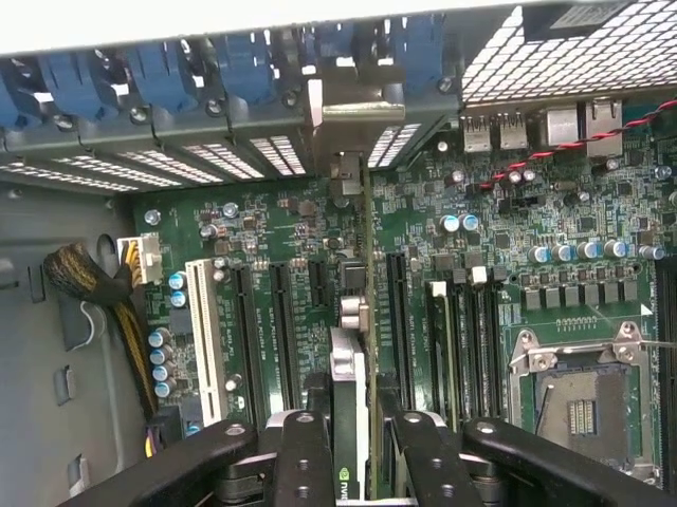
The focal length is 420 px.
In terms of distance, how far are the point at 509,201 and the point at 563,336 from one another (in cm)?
8.0

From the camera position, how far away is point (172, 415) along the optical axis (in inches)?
8.57

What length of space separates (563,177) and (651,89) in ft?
0.171

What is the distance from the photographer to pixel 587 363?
0.223 metres

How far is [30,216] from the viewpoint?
155 mm

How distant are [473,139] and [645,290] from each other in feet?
0.417

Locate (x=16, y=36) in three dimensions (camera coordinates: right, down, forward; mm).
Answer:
(-53, -37, 68)

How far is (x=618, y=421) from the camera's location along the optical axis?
225mm

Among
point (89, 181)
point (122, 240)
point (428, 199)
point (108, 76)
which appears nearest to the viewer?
point (108, 76)

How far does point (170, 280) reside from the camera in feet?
0.704

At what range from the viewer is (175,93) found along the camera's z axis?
99 mm

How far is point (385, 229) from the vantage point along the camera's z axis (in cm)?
22.0

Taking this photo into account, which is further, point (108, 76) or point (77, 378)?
point (77, 378)

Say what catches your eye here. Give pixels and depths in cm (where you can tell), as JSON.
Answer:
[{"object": "gpu", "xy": [349, 370]}, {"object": "green motherboard", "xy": [592, 242], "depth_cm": 21.2}, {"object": "empty CPU socket", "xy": [582, 391], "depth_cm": 22.4}]

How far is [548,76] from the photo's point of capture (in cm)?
15.5

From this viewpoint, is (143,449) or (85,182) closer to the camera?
(85,182)

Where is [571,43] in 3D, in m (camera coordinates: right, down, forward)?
(0.072, -0.066, 0.126)

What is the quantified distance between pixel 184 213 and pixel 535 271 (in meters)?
0.189
